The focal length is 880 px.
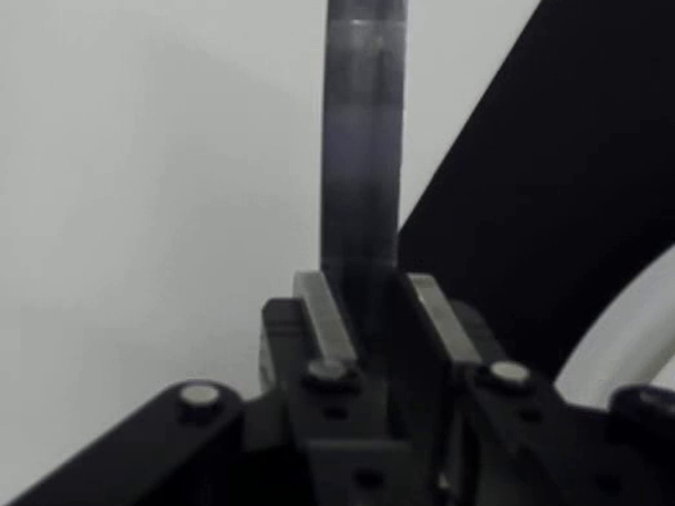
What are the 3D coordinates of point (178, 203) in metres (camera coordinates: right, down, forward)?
(-0.051, -0.016, 0.279)

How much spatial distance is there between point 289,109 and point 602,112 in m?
0.09

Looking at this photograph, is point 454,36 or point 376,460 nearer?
point 376,460

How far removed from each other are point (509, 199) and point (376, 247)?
0.411 feet

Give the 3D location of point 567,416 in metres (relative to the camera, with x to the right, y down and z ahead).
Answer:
(0.029, 0.021, 0.120)

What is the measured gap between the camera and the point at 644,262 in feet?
0.98

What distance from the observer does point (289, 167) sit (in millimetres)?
277

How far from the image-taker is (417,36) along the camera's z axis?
0.26 m

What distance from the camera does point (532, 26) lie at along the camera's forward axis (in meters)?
0.27

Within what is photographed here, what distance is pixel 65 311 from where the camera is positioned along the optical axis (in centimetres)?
29.2

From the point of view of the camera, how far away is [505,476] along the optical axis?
0.381 ft

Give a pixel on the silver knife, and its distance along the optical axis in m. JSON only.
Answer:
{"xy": [364, 83], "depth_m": 0.165}

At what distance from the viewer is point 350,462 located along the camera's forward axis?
103mm

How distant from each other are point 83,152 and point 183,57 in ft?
0.15

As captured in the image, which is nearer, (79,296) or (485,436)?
(485,436)

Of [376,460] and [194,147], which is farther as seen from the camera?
[194,147]

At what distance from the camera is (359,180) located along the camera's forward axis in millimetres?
168

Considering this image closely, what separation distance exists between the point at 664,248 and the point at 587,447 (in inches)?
7.85
